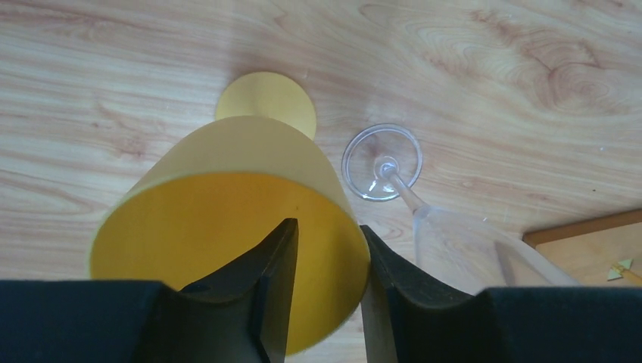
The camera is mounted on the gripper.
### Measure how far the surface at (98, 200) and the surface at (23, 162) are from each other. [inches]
2 in

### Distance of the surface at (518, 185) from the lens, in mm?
305 mm

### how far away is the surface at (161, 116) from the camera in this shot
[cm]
23 cm

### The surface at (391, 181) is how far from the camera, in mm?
280 mm

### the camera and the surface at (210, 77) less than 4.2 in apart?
no

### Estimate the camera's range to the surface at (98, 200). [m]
0.25 m

